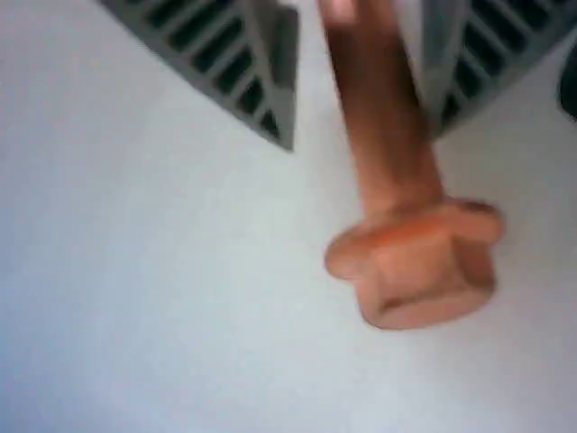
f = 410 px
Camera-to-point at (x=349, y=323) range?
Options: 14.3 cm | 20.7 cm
14.3 cm
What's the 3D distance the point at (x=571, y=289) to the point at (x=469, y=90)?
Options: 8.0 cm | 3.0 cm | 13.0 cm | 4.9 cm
13.0 cm
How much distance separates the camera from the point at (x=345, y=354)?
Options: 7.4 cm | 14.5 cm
14.5 cm
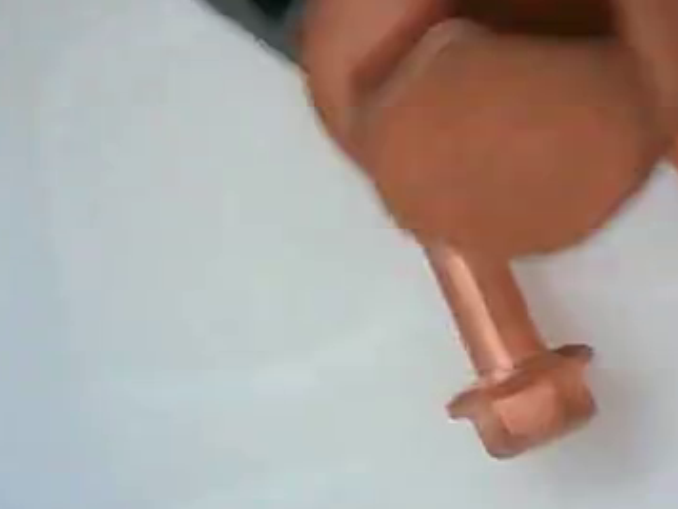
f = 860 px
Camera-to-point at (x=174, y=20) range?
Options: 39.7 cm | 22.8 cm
22.8 cm
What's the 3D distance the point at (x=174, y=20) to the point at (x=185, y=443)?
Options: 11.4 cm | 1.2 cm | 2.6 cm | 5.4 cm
11.4 cm
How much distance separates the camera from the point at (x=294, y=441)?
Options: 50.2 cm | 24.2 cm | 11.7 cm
24.2 cm
